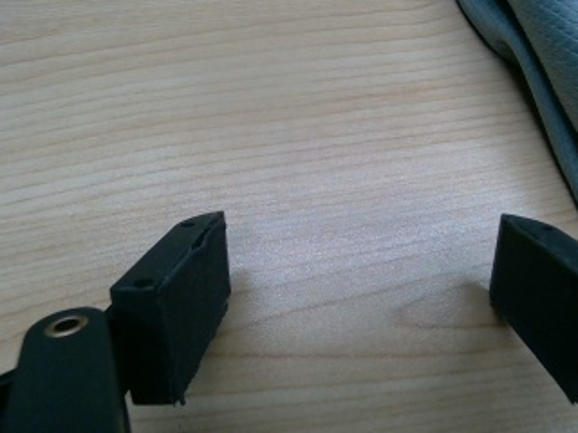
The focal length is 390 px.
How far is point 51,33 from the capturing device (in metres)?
0.176

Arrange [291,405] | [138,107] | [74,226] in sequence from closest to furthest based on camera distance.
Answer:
[291,405]
[74,226]
[138,107]

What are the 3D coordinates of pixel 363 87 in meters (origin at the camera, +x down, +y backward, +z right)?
(-0.049, -0.148, 0.029)

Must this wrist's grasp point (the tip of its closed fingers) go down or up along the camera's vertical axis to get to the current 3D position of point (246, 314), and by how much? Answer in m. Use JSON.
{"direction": "down", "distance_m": 0.020}

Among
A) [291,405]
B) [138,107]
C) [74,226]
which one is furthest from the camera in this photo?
[138,107]

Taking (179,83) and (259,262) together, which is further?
(179,83)

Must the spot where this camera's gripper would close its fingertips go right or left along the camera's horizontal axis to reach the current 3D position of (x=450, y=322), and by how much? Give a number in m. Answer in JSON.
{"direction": "right", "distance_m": 0.025}

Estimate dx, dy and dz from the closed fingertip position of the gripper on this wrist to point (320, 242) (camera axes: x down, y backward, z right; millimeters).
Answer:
(0, -8, -10)

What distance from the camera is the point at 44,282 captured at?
0.119 meters

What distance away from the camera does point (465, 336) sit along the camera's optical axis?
103 millimetres

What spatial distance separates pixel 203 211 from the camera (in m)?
0.128

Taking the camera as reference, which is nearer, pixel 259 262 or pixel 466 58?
pixel 259 262

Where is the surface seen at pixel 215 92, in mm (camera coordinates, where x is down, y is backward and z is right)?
(-47, -150, -27)

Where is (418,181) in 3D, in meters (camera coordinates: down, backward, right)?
(-0.012, -0.129, 0.044)

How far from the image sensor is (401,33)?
160mm

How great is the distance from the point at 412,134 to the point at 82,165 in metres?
0.115

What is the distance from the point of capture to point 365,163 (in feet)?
0.437

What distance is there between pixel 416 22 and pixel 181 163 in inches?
4.50

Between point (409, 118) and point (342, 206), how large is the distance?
4.6 cm

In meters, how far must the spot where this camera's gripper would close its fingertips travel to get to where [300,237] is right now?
0.019

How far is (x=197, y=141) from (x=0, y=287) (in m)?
0.072

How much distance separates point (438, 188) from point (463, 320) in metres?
0.044

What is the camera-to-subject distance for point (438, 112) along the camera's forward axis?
5.59 inches

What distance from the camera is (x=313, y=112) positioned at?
0.143 metres

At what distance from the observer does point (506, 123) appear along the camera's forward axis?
0.138 m

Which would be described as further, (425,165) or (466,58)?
(466,58)

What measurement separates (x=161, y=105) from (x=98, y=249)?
0.192 ft
